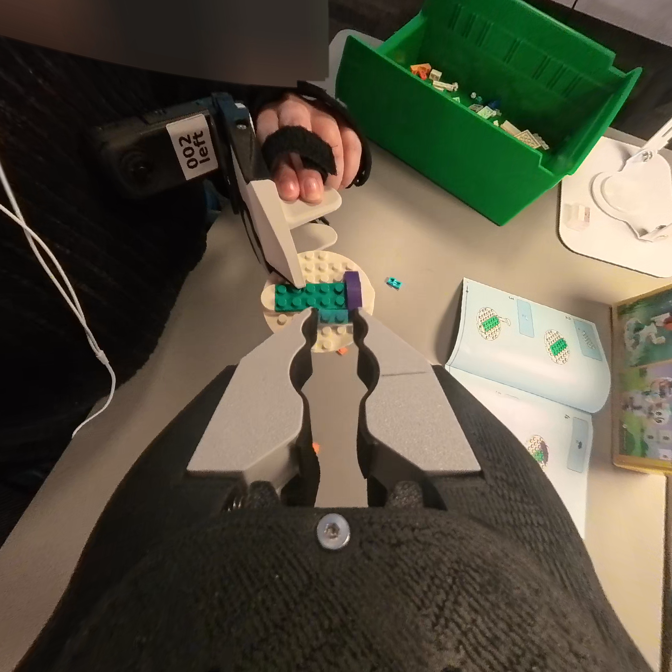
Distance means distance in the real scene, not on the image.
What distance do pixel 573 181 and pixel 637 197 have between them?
9.2cm

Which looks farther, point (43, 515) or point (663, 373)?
point (663, 373)

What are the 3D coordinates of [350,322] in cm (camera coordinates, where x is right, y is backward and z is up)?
(0.8, -15.4, 0.7)

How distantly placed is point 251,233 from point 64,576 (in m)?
0.328

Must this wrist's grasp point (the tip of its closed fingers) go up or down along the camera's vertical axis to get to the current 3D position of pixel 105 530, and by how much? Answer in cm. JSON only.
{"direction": "down", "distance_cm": 5.1}

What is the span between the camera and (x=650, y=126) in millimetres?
1336

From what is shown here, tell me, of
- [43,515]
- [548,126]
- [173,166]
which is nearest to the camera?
[173,166]

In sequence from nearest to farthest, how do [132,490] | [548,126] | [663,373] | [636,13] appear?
1. [132,490]
2. [663,373]
3. [548,126]
4. [636,13]

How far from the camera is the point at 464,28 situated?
15.54 inches

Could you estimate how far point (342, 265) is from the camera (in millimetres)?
172

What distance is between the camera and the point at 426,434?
0.236ft

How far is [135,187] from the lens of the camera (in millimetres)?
206

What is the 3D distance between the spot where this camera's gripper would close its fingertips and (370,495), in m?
0.213

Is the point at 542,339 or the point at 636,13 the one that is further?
the point at 636,13

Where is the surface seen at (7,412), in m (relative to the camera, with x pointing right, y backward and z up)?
(-0.256, -0.220, -0.059)

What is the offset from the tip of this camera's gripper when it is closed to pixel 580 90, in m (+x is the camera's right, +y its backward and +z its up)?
(0.321, -0.218, 0.310)

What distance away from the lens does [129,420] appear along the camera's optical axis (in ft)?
0.910

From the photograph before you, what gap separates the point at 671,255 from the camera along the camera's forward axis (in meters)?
0.387

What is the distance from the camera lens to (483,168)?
328 mm

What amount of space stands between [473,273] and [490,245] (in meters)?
0.051

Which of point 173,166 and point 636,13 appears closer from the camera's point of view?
point 173,166

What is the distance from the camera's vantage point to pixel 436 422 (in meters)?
0.075

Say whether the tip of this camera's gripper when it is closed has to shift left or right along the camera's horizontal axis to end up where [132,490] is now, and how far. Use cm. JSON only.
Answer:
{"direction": "left", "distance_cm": 4.3}

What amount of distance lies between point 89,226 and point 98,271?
3.2 centimetres

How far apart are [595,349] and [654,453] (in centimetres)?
11.2

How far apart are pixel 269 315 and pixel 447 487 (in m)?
0.123

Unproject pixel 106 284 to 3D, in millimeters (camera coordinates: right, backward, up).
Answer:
(-179, -220, 40)
